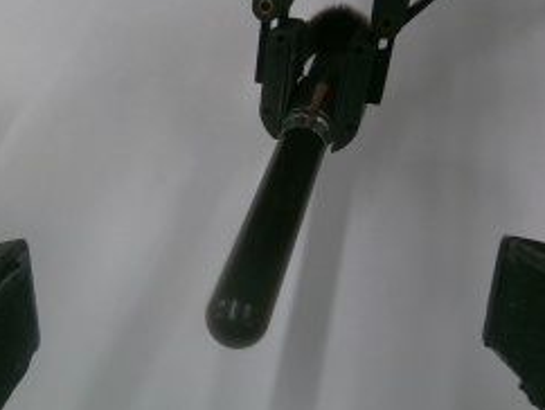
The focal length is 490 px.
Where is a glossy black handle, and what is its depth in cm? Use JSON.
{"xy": [253, 275], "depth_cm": 12.3}
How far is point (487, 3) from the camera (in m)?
0.31
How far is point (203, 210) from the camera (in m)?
0.24
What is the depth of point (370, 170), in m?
0.25
